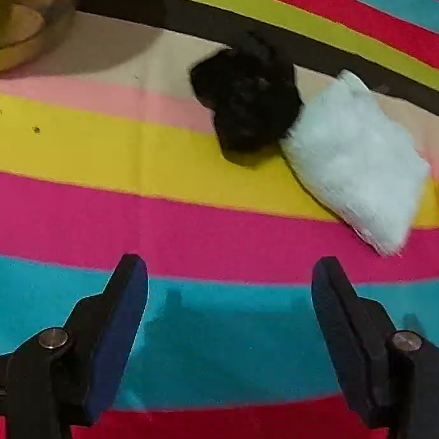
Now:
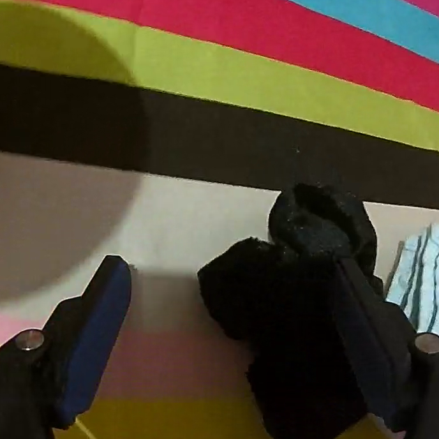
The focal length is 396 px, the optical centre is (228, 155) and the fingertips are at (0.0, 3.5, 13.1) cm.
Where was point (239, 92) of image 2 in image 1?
[221, 2]
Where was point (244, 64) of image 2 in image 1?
out of view
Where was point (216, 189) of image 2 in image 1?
[203, 40]
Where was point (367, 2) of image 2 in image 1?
out of view
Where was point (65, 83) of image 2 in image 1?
out of view
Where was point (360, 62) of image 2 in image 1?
out of view
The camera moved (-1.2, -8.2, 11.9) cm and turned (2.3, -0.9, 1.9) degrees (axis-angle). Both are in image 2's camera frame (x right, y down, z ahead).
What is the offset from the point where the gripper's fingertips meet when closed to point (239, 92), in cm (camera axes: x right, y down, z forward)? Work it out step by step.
In image 1: (221, 2)
Lens distortion: too large to triangulate
Depth ≈ 19.2 cm
Right of the camera = (x − centre x) × depth ÷ focal length = (239 − 228) × 19.2 ÷ 396 = 0.5 cm
Down from the camera = (y − centre y) × depth ÷ focal length = (92 − 155) × 19.2 ÷ 396 = -3.1 cm
From the fingertips = (right, down, depth) − fingertips = (0.5, -3.1, 19.2) − (0.0, 3.5, 13.1) = (0.5, -6.6, 6.1) cm
Between the fingers? no
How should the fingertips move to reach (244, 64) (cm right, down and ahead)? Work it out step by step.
In image 1: out of view, so can't triangulate
Depth ≈ 20.6 cm
Right of the camera = (x − centre x) × depth ÷ focal length = (244 − 228) × 20.6 ÷ 396 = 0.8 cm
Down from the camera = (y − centre y) × depth ÷ focal length = (64 − 155) × 20.6 ÷ 396 = -4.7 cm
From the fingertips = (right, down, depth) − fingertips = (0.8, -4.7, 20.6) − (0.0, 3.5, 13.1) = (0.8, -8.2, 7.5) cm
Between the fingers? no
